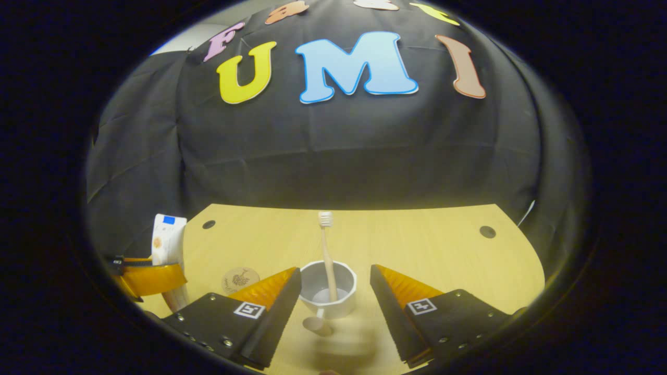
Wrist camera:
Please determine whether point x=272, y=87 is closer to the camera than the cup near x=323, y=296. No.
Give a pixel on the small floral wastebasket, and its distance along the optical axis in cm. I can't tell, because I don't see any small floral wastebasket.
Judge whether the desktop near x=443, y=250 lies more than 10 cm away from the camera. Yes.
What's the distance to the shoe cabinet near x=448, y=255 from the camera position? I can't find the shoe cabinet in this picture.
